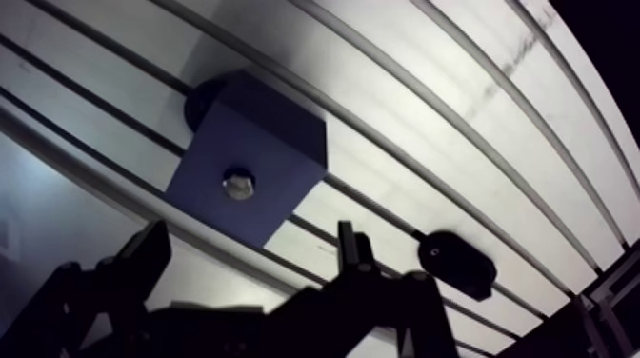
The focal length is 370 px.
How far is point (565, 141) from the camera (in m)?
0.268
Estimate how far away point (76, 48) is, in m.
0.228
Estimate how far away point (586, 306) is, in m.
1.944
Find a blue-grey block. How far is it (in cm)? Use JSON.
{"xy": [261, 135], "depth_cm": 19.7}
